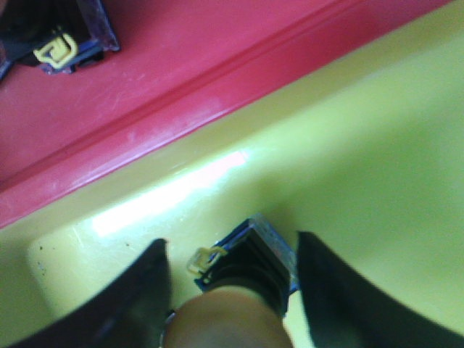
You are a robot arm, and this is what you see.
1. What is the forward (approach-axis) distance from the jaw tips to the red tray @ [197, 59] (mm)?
71
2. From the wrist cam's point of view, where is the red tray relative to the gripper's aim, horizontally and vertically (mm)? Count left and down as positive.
[18, -59]
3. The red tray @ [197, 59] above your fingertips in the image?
yes
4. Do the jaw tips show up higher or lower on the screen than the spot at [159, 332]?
higher
